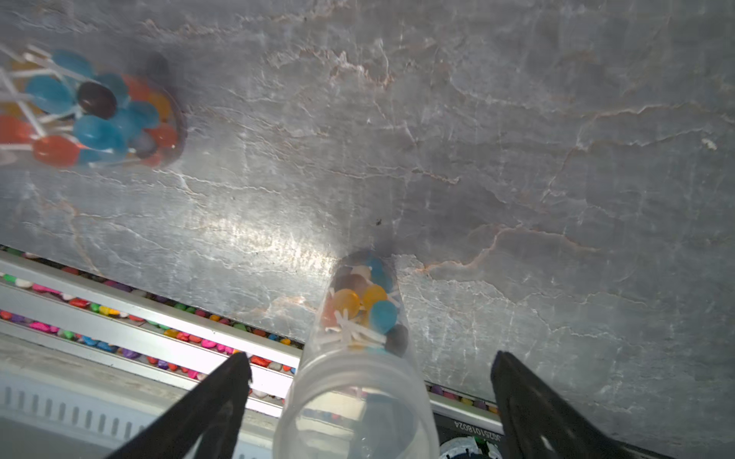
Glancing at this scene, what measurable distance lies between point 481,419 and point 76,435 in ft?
1.13

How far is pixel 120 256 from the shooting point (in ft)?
0.64

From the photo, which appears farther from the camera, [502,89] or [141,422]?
[141,422]

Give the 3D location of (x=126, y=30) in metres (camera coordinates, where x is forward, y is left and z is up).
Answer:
(0.168, 0.159, 0.118)

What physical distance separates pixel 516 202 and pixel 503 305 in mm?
78

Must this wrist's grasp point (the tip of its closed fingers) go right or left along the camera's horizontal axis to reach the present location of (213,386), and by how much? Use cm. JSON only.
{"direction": "left", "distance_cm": 4.6}

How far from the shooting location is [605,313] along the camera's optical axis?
0.695 ft

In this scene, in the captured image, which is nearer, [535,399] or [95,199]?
[535,399]

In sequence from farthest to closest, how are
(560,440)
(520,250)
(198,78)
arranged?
(520,250)
(198,78)
(560,440)

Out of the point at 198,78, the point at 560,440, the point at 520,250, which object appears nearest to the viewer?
the point at 560,440

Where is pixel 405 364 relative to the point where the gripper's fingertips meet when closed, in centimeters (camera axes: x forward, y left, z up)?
(0.9, -1.4, -0.3)

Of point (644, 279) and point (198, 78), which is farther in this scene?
point (644, 279)

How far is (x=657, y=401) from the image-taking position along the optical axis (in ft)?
0.76

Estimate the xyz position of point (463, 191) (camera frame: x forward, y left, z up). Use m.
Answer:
(0.191, -0.069, 0.022)

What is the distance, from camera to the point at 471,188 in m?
0.19

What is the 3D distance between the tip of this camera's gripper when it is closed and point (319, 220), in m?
0.12

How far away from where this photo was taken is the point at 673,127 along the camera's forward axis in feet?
0.61

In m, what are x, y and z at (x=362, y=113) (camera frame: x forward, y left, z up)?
(0.179, 0.005, 0.071)

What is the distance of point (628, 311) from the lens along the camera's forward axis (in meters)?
0.21

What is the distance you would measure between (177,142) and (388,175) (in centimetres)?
14.6

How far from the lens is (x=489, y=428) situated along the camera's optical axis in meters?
0.23

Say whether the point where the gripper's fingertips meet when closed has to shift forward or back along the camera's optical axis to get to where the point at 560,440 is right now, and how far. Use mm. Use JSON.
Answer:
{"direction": "back", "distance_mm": 31}

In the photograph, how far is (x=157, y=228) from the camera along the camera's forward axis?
19.1 cm

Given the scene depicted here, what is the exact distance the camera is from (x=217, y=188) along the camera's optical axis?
187mm

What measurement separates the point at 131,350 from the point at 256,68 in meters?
0.23

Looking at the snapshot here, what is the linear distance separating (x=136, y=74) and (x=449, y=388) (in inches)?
12.79

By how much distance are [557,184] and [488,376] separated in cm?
15.7
